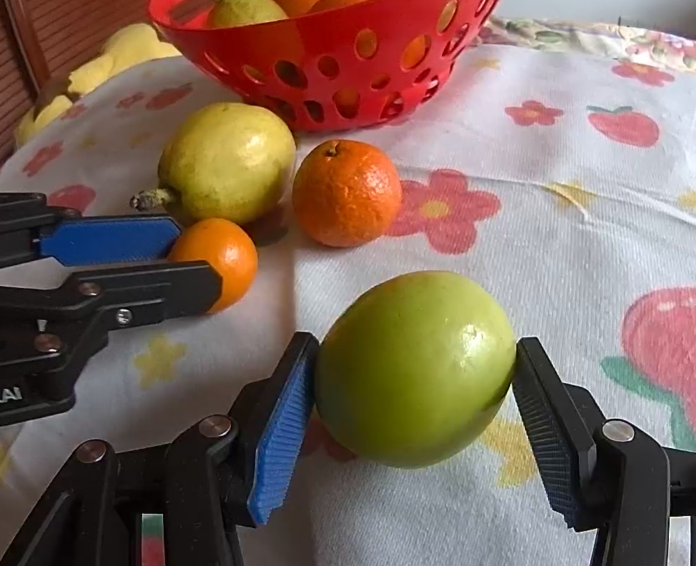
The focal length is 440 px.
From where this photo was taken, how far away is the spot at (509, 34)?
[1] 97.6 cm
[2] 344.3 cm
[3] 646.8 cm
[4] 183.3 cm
1
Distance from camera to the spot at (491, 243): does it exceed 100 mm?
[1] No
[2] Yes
2
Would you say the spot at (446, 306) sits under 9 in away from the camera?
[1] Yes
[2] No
1
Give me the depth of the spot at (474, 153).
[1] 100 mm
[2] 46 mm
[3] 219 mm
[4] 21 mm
3
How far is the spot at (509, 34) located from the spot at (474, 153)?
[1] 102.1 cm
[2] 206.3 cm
1
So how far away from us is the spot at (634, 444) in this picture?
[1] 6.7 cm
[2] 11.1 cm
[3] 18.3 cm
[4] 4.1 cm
1
